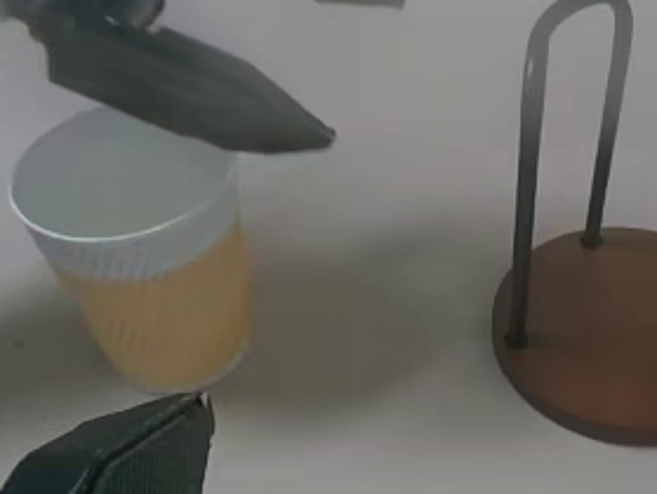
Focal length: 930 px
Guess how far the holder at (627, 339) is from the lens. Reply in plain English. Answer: 342 mm.
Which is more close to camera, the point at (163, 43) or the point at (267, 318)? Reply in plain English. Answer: The nearer one is the point at (163, 43).
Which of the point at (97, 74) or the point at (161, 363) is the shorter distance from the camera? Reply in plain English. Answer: The closer one is the point at (97, 74).
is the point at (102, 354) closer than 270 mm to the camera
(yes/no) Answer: No
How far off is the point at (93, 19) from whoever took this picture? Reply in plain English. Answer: Approximately 255 mm.
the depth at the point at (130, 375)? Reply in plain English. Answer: 352 mm from the camera.
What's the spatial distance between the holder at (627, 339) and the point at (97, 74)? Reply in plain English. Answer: ~208 mm
